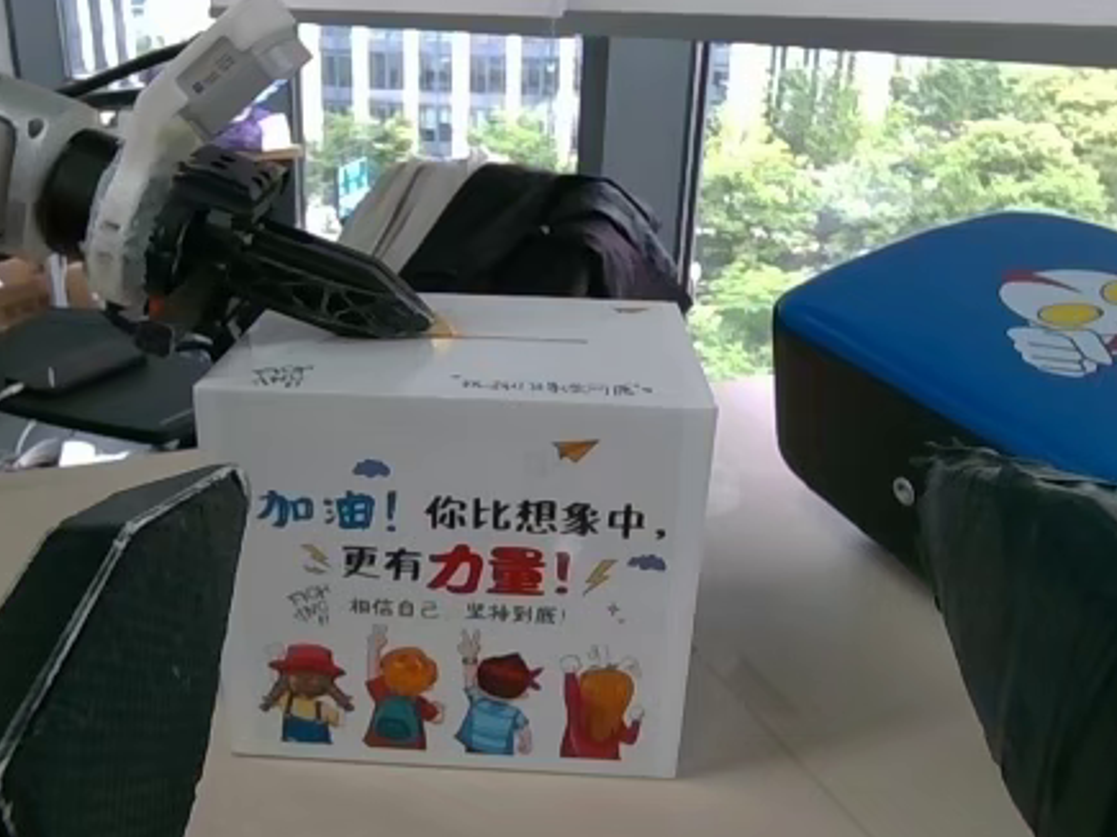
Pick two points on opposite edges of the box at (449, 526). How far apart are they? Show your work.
Real size ~ 17.1 cm
Opposite edges: (437, 762), (461, 298)
Apparent size = sqrt((461 - 437)**2 + (762 - 298)**2) = 465 px
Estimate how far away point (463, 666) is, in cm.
34.7
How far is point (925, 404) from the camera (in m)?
0.43
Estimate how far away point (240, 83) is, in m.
0.34
